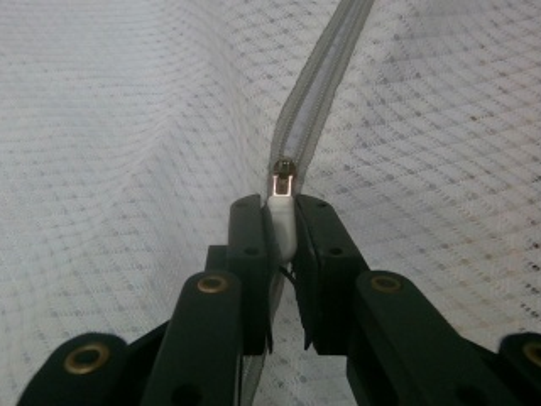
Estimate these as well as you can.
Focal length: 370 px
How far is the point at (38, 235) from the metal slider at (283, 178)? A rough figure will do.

Close to 10 cm.

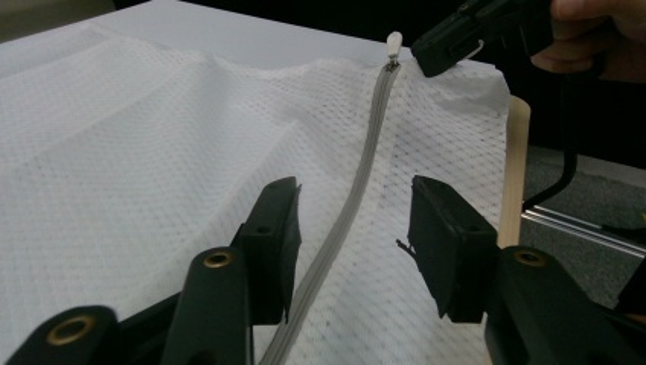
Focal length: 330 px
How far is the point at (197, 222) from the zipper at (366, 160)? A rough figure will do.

Close to 12 cm.

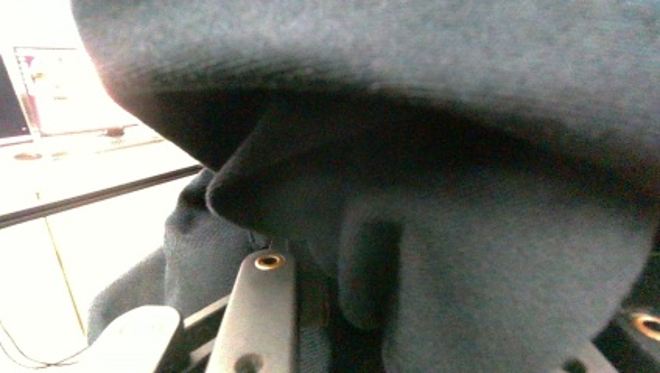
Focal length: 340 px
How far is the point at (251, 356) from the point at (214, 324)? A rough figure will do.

Close to 2 cm.

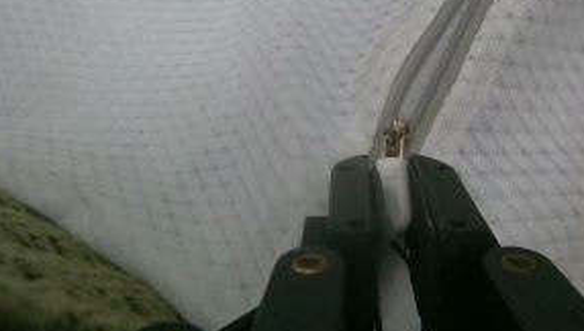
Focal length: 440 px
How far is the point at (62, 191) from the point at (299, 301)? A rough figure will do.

Close to 11 cm.

